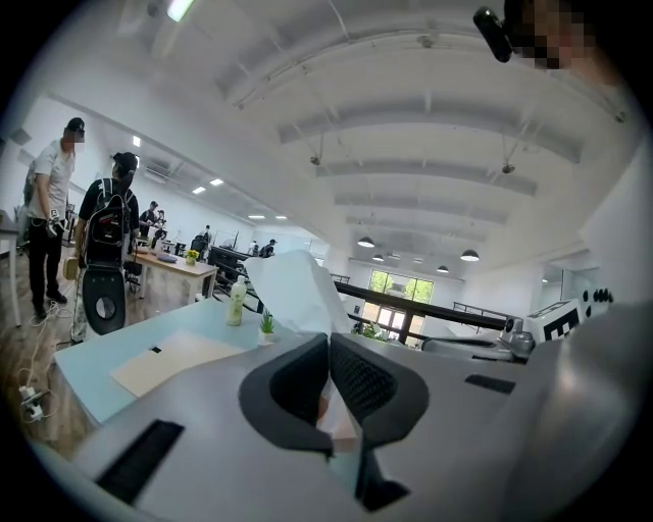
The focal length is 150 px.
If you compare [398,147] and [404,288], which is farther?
[404,288]

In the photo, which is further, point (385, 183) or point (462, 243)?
point (462, 243)

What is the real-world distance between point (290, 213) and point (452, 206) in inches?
183.98

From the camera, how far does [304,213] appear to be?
4.118 m

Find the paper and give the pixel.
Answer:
(296, 291)

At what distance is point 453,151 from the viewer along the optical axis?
2.155 meters

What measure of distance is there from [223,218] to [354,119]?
5.063 m

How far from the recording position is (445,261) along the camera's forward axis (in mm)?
5762

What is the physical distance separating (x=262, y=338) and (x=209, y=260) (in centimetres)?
239.7

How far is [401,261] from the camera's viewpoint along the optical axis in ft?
20.894

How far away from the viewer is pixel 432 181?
319.7 centimetres

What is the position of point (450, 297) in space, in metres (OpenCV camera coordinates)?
(5.393, 1.579, 5.596)

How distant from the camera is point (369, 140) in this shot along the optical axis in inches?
102.87

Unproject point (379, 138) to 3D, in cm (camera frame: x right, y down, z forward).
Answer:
(103.6, -245.6, 250.4)

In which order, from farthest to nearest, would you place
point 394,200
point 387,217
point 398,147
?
1. point 387,217
2. point 394,200
3. point 398,147

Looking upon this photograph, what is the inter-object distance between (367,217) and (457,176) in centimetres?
348.6

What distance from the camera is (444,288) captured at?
5762 millimetres

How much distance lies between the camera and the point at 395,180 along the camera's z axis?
11.931 ft
